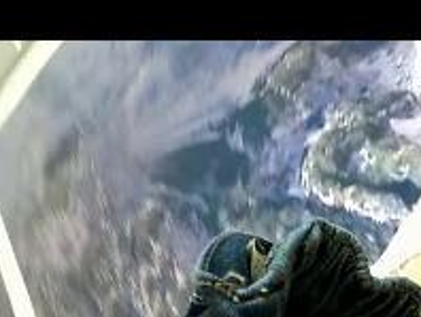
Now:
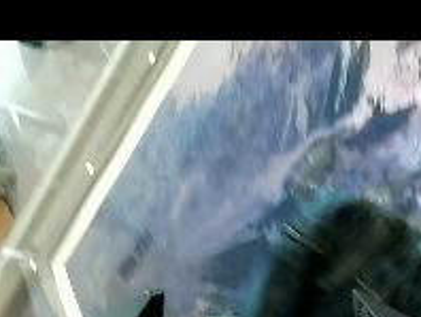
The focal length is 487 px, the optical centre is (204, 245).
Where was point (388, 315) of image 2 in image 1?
on the gripper
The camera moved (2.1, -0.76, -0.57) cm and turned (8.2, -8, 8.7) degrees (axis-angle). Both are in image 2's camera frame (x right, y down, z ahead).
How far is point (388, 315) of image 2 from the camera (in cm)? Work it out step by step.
Same point in image 1: it moves with the camera, so can't triangulate
Estimated depth: about 14.2 cm
